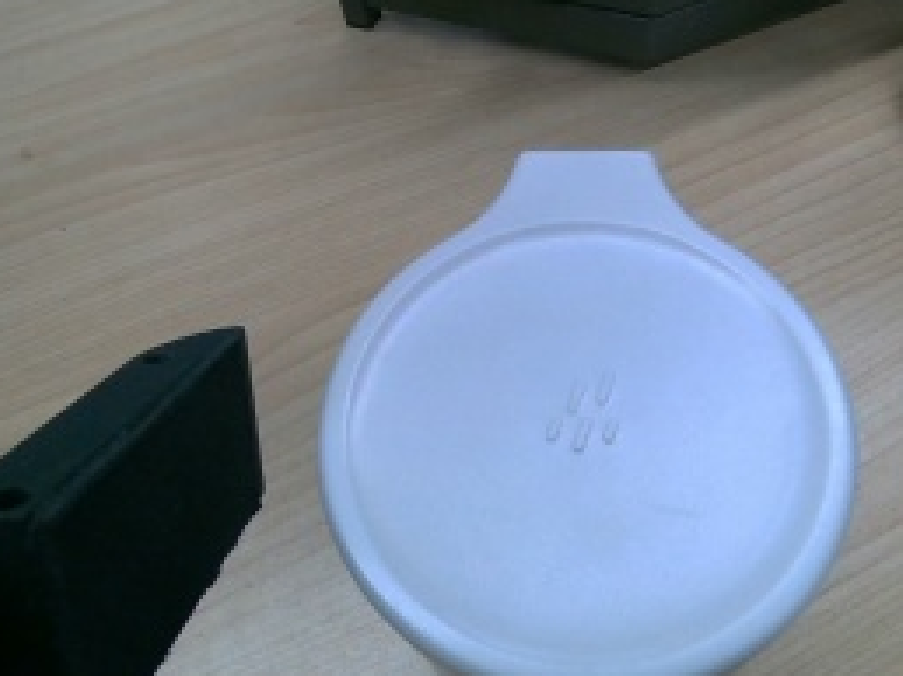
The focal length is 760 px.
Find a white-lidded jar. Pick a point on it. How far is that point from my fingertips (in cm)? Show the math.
Where the fingertips would meet: at (597, 353), depth: about 11.2 cm
White-lidded jar: at (589, 457), depth: about 8.3 cm
Ahead = object depth - fingertip depth = 8.3 - 11.2 = -2.9 cm
Right of the fingertips: about -0.4 cm
Down from the fingertips: about 1.0 cm
Total distance = sqrt(ahead^2 + right^2 + down^2) = sqrt((-2.9)^2 + (-0.4)^2 + 1.0^2) = 3.1 cm
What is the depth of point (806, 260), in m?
0.26
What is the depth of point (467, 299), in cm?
9.3
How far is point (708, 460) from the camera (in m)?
0.08
